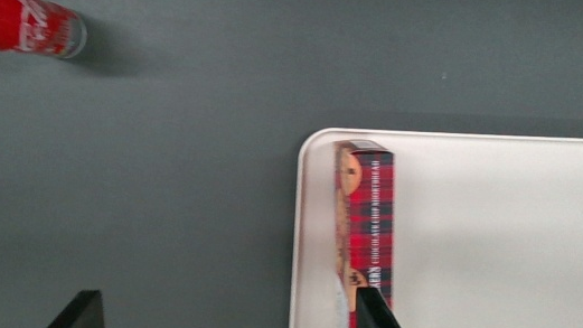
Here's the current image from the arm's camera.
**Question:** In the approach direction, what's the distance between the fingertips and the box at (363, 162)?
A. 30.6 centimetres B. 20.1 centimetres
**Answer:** B

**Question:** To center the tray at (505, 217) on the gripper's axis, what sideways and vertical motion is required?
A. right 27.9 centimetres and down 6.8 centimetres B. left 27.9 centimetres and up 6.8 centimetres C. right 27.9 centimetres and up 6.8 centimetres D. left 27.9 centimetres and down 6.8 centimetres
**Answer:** A

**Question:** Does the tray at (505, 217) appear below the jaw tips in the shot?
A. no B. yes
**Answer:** A

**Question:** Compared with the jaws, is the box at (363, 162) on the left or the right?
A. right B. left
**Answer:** A

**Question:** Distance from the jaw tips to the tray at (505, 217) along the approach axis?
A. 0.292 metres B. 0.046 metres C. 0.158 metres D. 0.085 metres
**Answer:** A

